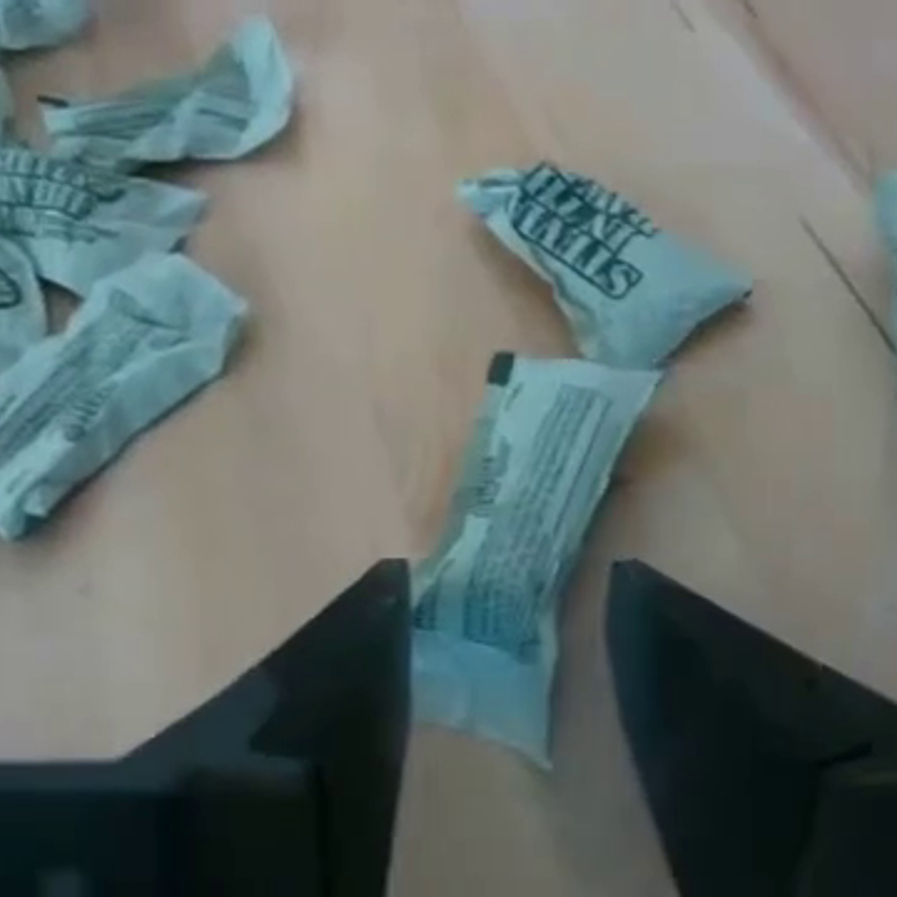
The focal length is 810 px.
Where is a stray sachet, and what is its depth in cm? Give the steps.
Location: (641, 285)
Endpoints: (561, 305), (627, 203)
Size in pixels = sqrt((627 - 561)^2 + (305 - 203)^2) = 121 px
Physical size: about 2.0 cm
Distance = focal length * physical size / size in pixels = 810 * 2.0 / 121 = 13.4 cm
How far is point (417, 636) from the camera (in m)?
0.11
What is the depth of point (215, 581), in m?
0.12
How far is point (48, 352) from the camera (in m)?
0.15
